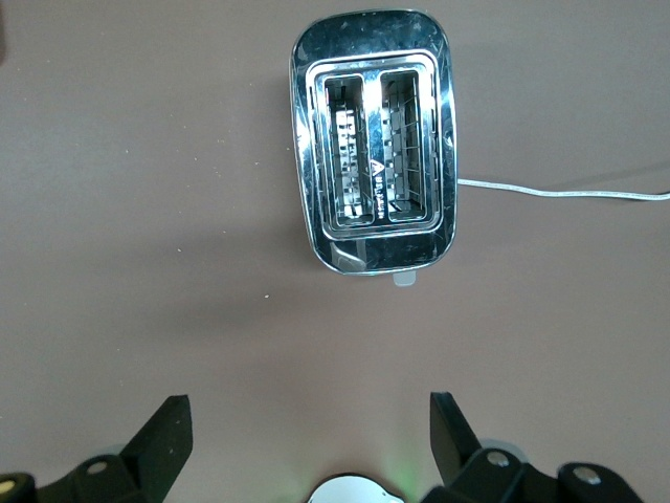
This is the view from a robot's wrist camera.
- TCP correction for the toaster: Right: 0.049m, up: 0.139m
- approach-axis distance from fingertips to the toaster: 0.235m
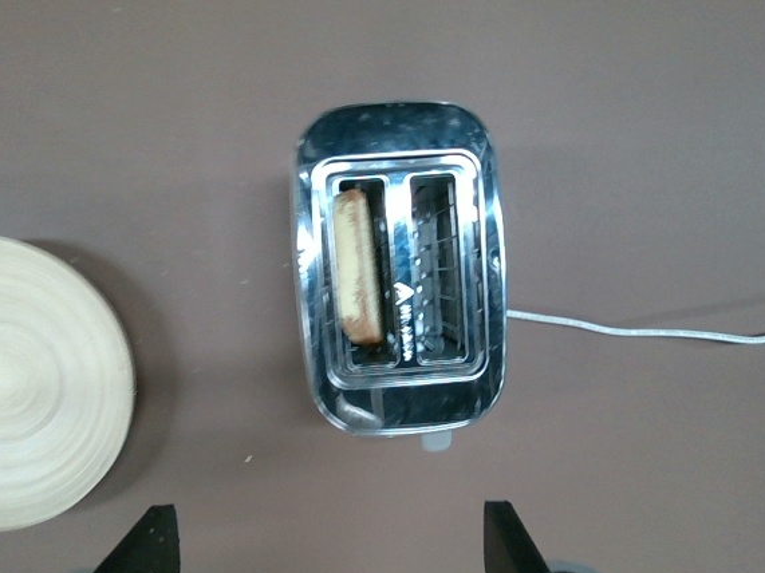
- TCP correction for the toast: Right: 0.008m, up: 0.074m
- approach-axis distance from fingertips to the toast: 0.218m
